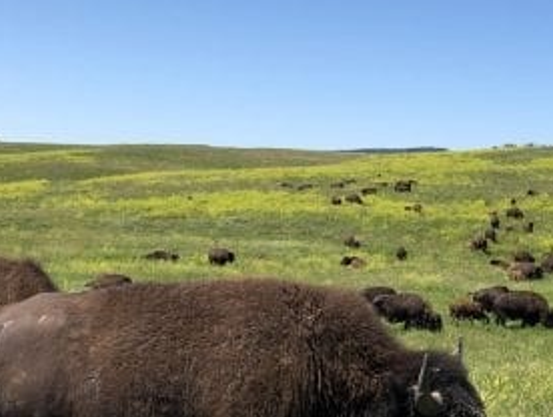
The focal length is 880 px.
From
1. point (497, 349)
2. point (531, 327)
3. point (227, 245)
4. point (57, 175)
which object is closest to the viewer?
point (497, 349)

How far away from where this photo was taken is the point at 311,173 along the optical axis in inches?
2486

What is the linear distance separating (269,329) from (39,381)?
1.34m

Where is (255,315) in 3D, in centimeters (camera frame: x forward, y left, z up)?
(555, 12, -66)

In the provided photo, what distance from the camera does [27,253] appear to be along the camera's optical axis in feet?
105

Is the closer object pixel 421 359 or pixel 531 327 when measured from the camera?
pixel 421 359

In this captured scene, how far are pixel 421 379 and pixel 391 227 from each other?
112 ft

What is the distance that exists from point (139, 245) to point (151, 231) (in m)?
4.74

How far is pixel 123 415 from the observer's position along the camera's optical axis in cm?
520

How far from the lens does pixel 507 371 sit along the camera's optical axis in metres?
14.2

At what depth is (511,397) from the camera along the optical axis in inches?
445

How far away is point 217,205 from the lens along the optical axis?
46912 mm

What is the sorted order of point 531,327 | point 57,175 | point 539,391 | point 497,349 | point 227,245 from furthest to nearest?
point 57,175 → point 227,245 → point 531,327 → point 497,349 → point 539,391

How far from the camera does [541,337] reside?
2023 cm

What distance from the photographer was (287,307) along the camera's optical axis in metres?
5.68

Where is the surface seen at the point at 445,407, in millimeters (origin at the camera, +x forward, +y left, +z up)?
(5434, -1055, -1249)

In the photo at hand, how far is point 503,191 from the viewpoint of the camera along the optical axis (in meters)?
50.5

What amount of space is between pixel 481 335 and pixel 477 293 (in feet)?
8.60

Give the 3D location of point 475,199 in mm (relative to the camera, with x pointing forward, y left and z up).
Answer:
(46964, -10770, 484)

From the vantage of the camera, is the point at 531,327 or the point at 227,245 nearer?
the point at 531,327

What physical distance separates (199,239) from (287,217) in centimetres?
686

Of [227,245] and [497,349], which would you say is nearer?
[497,349]

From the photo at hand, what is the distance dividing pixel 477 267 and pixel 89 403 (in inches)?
1068
